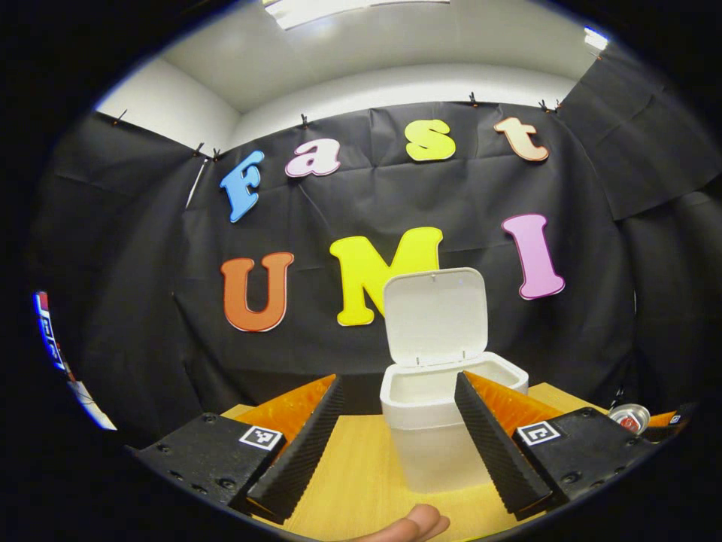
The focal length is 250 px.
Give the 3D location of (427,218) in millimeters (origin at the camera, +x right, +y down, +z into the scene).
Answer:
(204, -188, 715)

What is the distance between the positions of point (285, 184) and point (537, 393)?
46.22 inches

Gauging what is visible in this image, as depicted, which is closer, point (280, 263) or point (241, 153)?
point (280, 263)

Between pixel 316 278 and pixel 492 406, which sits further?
pixel 316 278

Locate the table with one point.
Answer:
(358, 482)

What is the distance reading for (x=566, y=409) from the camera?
1.119 feet

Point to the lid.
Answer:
(435, 316)

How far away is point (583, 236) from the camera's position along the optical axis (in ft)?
1.77

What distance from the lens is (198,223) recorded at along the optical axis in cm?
81.1

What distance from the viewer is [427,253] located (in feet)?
2.24

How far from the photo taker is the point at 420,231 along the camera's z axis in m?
0.70

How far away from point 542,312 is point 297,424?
74.6 centimetres

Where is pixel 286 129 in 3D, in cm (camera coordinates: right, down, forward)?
(-35.8, -70.2, 86.1)

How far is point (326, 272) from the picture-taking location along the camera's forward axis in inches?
28.74

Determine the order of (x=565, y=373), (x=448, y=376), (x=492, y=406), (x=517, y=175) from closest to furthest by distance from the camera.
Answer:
(x=492, y=406)
(x=448, y=376)
(x=565, y=373)
(x=517, y=175)

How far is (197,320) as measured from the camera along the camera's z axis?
72.0 cm

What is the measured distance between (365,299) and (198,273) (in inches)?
25.49

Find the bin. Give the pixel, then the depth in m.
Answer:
(433,443), 0.195 m

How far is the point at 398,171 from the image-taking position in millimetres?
772

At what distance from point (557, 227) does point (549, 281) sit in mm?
219

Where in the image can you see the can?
[629, 415]
